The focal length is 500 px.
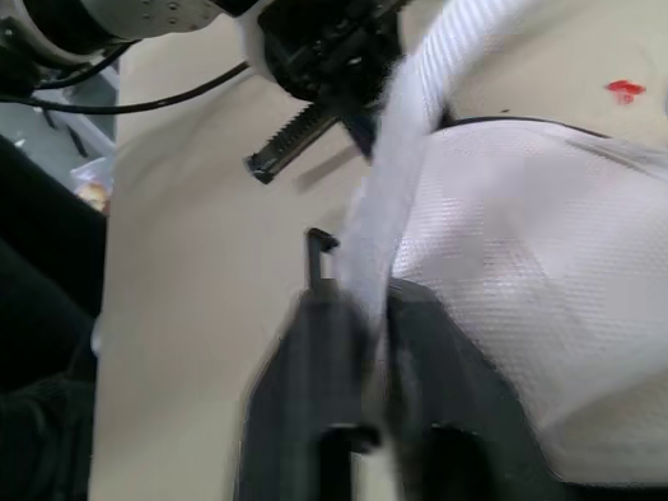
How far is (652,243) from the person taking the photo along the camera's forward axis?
9.9 cm

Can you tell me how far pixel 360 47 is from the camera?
167 millimetres

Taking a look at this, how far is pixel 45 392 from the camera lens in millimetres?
323

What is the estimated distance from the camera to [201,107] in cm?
33.1

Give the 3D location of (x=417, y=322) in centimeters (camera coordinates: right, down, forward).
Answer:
(1.2, 1.1, 7.4)

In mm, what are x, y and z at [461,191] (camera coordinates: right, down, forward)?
(29, -13, 115)

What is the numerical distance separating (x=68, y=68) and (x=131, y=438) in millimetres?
220

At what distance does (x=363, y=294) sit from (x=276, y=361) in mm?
18

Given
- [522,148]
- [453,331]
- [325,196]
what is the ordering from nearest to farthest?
[453,331] → [522,148] → [325,196]

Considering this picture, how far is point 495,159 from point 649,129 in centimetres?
9.9

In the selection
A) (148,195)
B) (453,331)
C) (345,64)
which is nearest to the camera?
(453,331)

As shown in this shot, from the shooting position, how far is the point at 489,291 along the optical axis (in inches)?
3.80

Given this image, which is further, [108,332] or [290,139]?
[108,332]

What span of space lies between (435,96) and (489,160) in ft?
0.14

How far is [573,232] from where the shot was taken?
4.07 inches

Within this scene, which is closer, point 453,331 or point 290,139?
point 453,331

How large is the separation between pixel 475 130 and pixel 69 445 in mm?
305

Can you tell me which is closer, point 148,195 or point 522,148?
point 522,148

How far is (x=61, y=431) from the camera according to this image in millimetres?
305

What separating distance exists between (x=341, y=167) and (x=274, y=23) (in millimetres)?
84

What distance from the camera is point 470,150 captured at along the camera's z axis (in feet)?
0.40

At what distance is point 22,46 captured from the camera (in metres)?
0.27

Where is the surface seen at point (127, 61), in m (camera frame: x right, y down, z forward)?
(-0.170, -0.156, 0.409)
